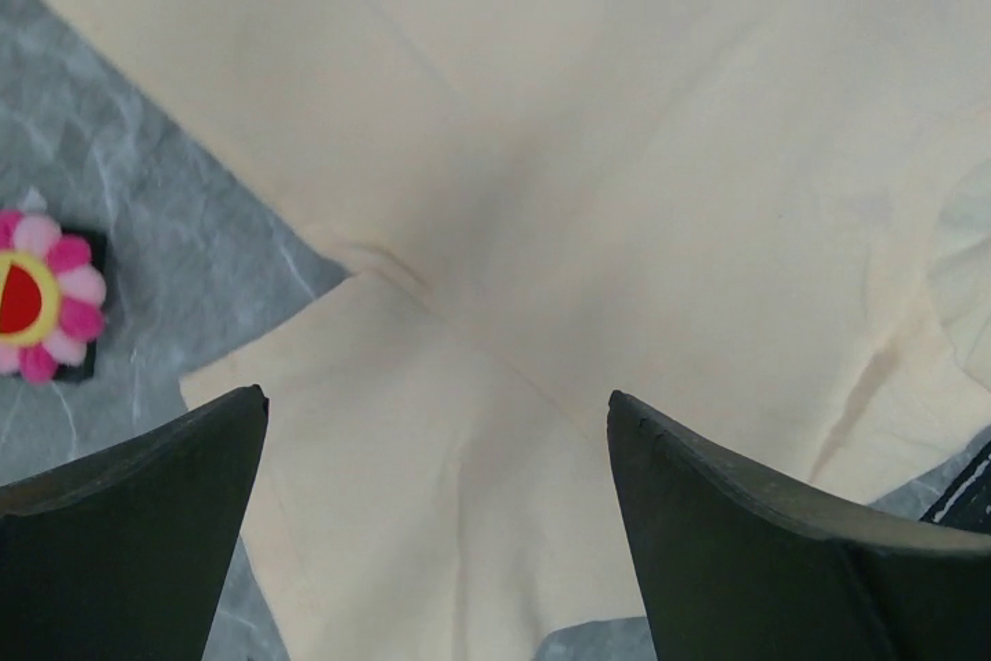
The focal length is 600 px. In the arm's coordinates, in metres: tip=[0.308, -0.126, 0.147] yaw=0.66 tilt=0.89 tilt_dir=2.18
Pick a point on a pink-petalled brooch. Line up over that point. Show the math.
Pink-petalled brooch: at (19, 281)
Where the gripper would land: (428, 370)
Error right in the picture ≈ -0.169 m
Error up in the picture ≈ 0.037 m
Picture right, in the arm's axes = (cos(yaw), sin(yaw)) = (cos(0.66), sin(0.66)) = (0.790, 0.613)
Picture up, in the arm's axes = (-sin(yaw), cos(yaw)) = (-0.613, 0.790)
Move = error right × picture right + error up × picture up = -0.169 × (0.790, 0.613) + 0.037 × (-0.613, 0.790) = (-0.156, -0.074) m
Target = tip + move = (0.308, -0.126) + (-0.156, -0.074) = (0.152, -0.200) m
Length of the move = √((-0.156)² + (-0.074)²) = 0.173 m
Lined up to begin with (within 0.02 m)? 0.173 ≥ 0.02, so no
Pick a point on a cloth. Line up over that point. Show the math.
Cloth: at (628, 186)
Where the gripper would land: (428, 370)
Error right in the picture ≈ 0.090 m
Error up in the picture ≈ 0.086 m
Picture right, in the arm's axes = (cos(yaw), sin(yaw)) = (cos(0.66), sin(0.66)) = (0.790, 0.613)
Picture up, in the arm's axes = (-sin(yaw), cos(yaw)) = (-0.613, 0.790)
Move = error right × picture right + error up × picture up = 0.090 × (0.790, 0.613) + 0.086 × (-0.613, 0.790) = (0.018, 0.123) m
Target = tip + move = (0.308, -0.126) + (0.018, 0.123) = (0.326, -0.003) m
Length of the move = √(0.018² + 0.123²) = 0.124 m
Lined up to begin with (within 0.02 m)? 0.124 ≥ 0.02, so no
